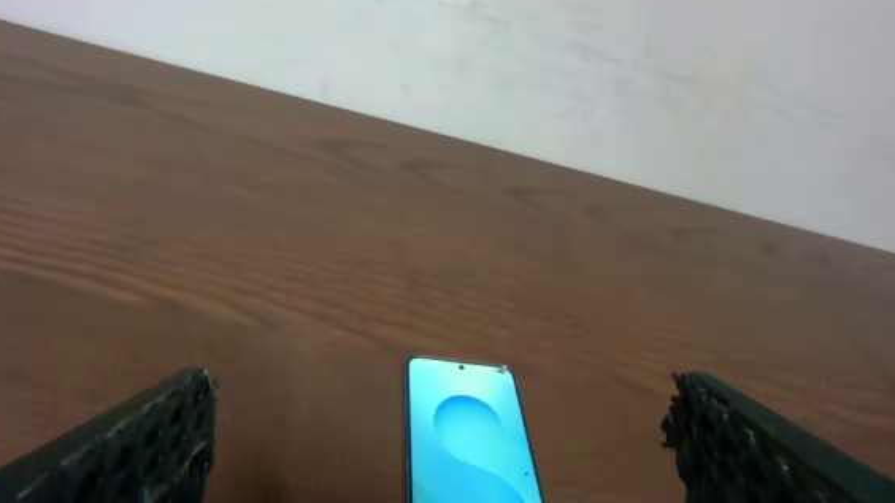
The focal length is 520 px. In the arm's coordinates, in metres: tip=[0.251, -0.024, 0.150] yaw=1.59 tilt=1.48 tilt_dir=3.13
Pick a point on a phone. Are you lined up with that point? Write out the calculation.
Phone: pixel (472, 465)
Spot straight below the gripper: below the picture
Gap right in the picture ≈ 0.063 m
Gap up in the picture ≈ 0.092 m
Picture right, in the arm's axes = (cos(yaw), sin(yaw)) = (cos(1.59), sin(1.59)) = (-0.019, 1.000)
Picture up, in the arm's axes = (-sin(yaw), cos(yaw)) = (-1.000, -0.019)
Move = gap right * picture right + gap up * picture up = 0.063 * (-0.019, 1.000) + 0.092 * (-1.000, -0.019) = (-0.093, 0.061) m
New position = tip + move = (0.251, -0.024) + (-0.093, 0.061) = (0.158, 0.037) m
Distance to move = sqrt((-0.093)^2 + 0.061^2) = 0.111 m
Lined up (within 0.02 m)? 0.111 >= 0.02, so no
